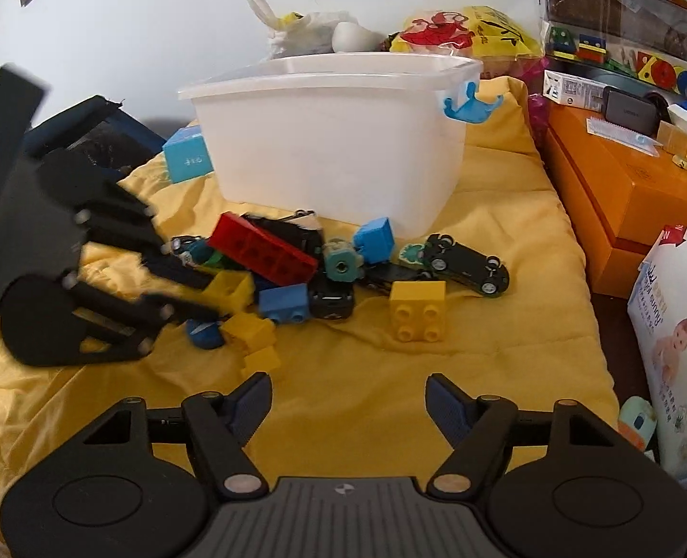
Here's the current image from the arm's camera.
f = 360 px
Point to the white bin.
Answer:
(334,133)
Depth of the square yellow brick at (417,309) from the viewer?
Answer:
Roughly 19.7 cm from the viewpoint.
